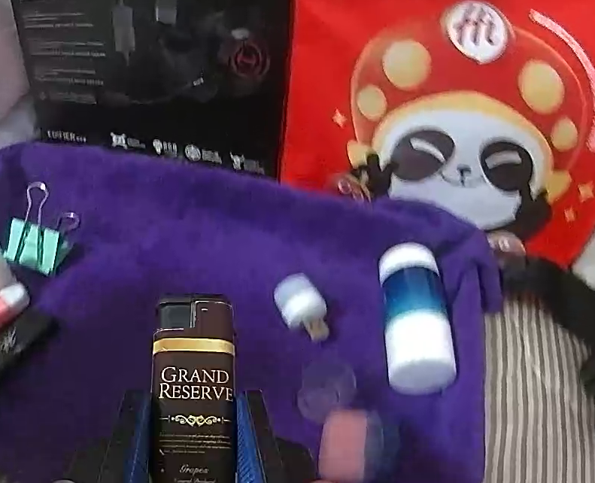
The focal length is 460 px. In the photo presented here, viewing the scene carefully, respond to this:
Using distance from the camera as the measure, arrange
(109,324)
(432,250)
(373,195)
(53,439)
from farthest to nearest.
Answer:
(373,195) → (432,250) → (109,324) → (53,439)

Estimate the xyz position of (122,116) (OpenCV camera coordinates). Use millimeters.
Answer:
(-127, -97, 322)

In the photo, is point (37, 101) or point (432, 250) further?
point (37, 101)

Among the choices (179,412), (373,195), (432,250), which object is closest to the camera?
(179,412)

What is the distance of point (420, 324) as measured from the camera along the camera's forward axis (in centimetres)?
22.3

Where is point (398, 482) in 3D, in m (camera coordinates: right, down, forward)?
(0.053, 0.112, 0.197)

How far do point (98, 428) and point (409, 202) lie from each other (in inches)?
8.67

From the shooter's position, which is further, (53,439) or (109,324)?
(109,324)

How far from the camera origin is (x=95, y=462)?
7.8cm

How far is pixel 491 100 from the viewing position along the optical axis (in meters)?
0.240

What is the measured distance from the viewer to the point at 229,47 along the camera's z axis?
27.3 cm

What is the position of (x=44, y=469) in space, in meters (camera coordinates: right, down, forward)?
(-0.114, 0.107, 0.172)

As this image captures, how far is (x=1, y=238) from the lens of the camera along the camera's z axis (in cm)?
26.5

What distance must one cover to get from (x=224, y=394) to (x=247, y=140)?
0.770 feet

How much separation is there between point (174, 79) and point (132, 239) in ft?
0.374

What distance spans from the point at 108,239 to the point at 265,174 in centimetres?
12.3

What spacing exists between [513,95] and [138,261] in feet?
0.806

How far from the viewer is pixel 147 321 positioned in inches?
9.50

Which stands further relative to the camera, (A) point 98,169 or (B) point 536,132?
(A) point 98,169

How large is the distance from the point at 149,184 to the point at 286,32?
133mm

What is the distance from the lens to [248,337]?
0.244 m

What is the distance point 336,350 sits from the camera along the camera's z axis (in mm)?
245

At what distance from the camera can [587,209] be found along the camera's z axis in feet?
0.885
